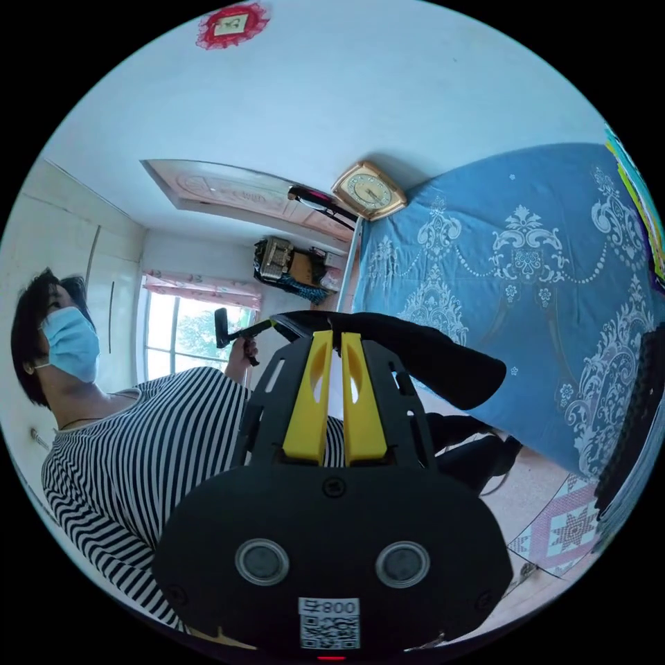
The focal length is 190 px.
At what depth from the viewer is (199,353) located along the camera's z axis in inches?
158.45

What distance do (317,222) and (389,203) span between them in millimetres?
1430

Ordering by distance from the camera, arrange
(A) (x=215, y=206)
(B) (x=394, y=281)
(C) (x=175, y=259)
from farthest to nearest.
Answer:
(C) (x=175, y=259), (A) (x=215, y=206), (B) (x=394, y=281)

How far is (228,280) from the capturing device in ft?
12.10

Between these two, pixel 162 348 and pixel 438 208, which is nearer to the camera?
pixel 438 208

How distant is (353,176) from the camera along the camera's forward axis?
3.657 ft

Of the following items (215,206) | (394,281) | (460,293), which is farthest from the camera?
(215,206)

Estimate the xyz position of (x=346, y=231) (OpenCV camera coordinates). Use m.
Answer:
(0.139, -1.498, 2.481)

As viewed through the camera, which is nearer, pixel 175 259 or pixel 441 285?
pixel 441 285

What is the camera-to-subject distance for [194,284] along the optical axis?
11.231 ft

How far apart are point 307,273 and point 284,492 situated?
12.159 feet

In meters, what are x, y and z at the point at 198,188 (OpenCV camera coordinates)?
(-1.698, -1.848, 1.615)

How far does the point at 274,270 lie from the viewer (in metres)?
3.11

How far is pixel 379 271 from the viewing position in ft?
4.67

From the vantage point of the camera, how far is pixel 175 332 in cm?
372.6

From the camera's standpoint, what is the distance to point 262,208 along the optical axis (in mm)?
2159

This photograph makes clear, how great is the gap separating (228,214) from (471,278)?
10.197 ft

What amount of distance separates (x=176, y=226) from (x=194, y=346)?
8.889 feet

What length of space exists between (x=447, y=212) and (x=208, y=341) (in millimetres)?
4885

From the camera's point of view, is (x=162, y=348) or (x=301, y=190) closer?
(x=301, y=190)

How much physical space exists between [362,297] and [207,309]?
3.90 metres

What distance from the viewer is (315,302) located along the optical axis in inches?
163.65

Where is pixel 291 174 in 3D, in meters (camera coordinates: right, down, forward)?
(-0.371, -1.379, 1.281)
